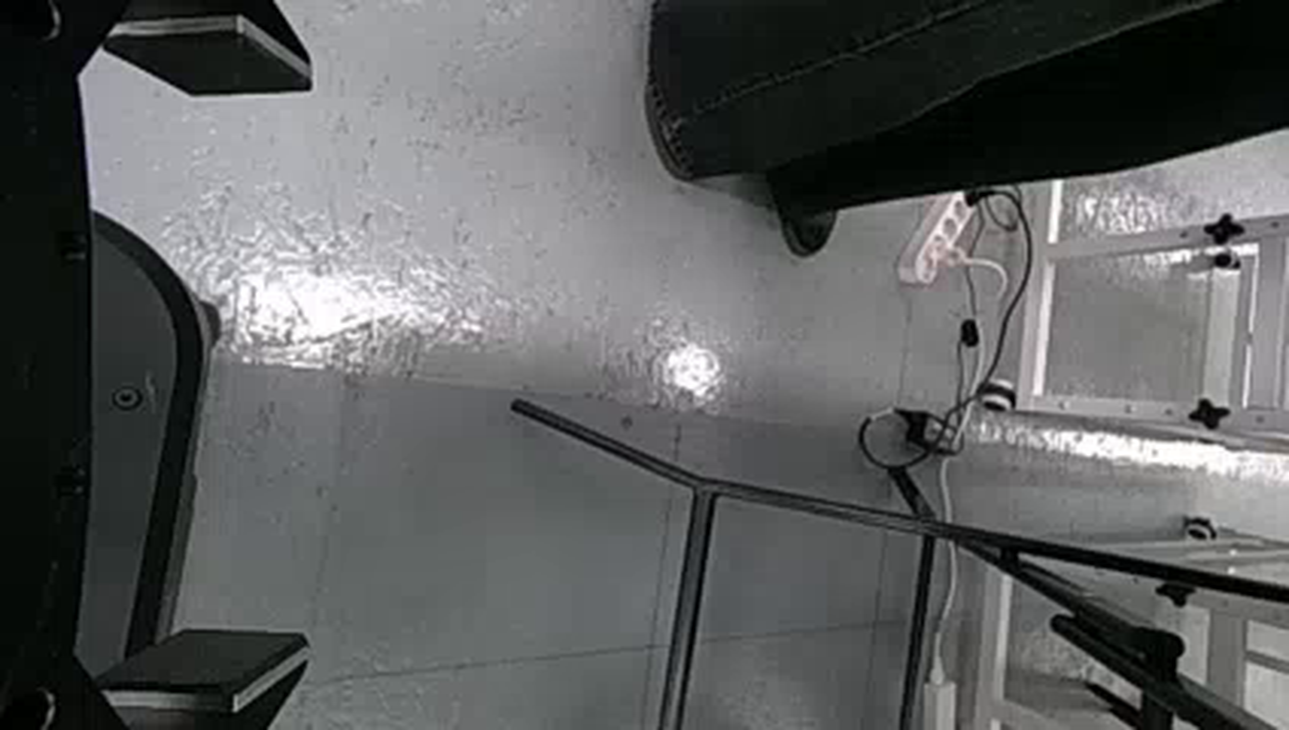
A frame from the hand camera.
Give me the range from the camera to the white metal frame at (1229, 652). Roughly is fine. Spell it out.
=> Forty-three inches
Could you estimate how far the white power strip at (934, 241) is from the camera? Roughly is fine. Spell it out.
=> Forty-one inches
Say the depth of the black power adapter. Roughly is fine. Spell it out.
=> Forty-two inches
